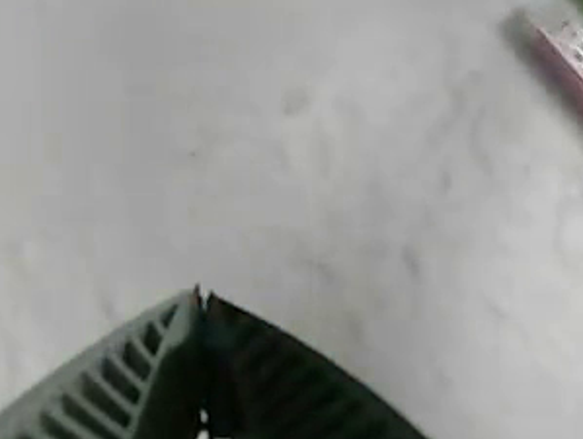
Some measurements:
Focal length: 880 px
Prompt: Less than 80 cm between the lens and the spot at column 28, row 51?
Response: yes

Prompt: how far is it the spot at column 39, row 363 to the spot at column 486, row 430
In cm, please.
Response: 16.2 cm

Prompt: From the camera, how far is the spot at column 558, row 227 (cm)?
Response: 34.0 cm

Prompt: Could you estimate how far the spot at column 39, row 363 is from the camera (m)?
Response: 0.324 m

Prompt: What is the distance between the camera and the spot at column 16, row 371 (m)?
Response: 0.324 m

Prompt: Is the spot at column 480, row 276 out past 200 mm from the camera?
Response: yes

